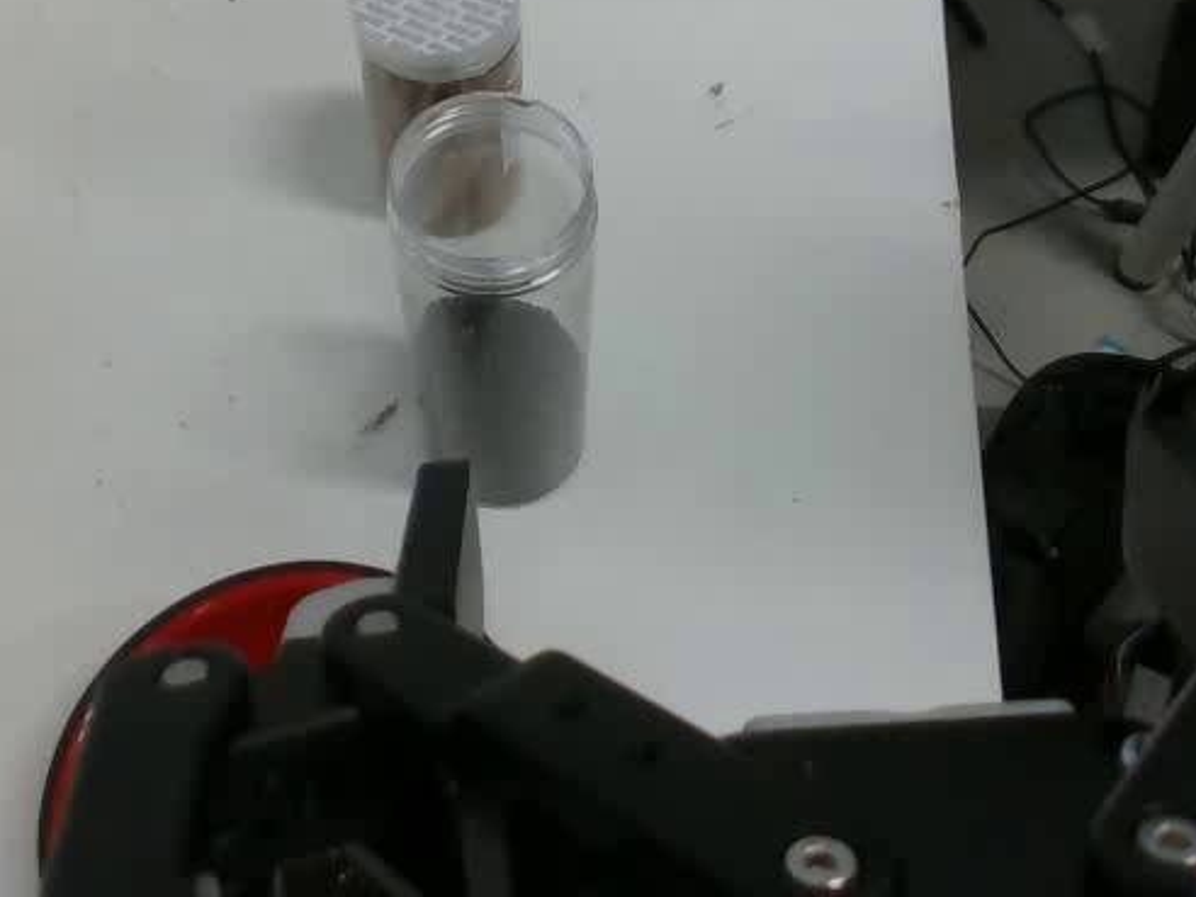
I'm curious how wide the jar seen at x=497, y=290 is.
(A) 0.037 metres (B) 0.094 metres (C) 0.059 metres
C
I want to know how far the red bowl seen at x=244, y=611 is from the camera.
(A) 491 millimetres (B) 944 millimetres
A
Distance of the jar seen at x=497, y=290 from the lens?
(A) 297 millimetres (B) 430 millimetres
B
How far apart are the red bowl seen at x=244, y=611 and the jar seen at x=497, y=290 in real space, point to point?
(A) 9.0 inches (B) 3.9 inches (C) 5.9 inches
C
